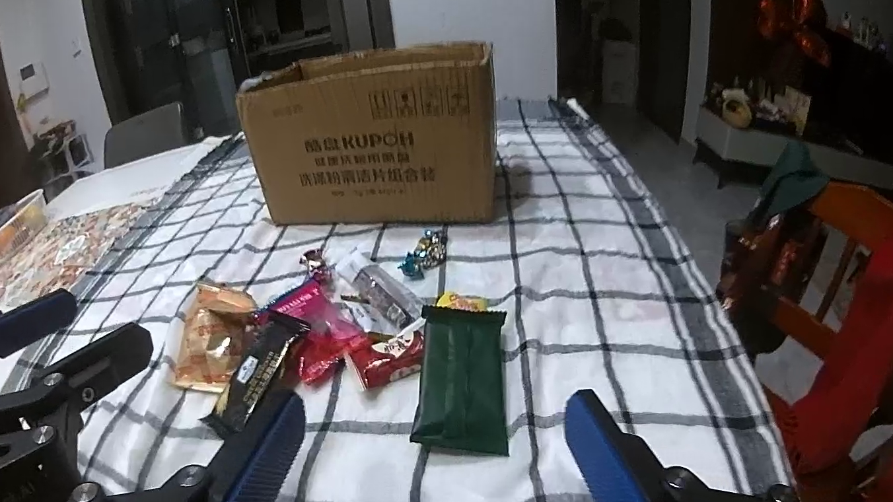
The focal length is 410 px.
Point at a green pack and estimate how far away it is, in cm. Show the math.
Location: (465, 380)
Opposite edges: (419, 377), (505, 385)
Size in the image = sqrt((505 - 419)^2 + (385 - 377)^2) = 86 px
Actual size ≈ 4.8 cm
Distance = focal length * actual size / size in the image = 410 * 4.8 / 86 = 22.9 cm
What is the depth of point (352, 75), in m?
0.294
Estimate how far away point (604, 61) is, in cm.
286.1
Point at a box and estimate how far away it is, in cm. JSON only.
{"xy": [376, 135], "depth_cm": 32.8}
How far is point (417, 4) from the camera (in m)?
1.206
